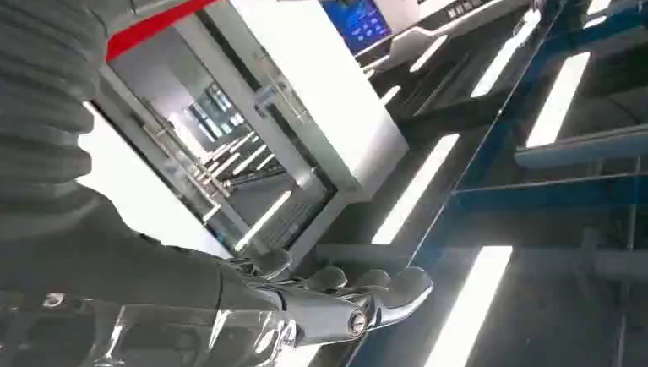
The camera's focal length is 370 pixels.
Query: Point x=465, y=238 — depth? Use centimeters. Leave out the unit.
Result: 257.1
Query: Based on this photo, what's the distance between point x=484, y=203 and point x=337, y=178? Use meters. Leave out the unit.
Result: 1.537
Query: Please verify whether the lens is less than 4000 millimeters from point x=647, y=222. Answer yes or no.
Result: yes
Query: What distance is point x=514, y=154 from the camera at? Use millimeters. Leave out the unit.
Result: 2568
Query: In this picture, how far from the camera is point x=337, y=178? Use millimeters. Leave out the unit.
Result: 3698
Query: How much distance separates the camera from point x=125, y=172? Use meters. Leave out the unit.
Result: 2.892
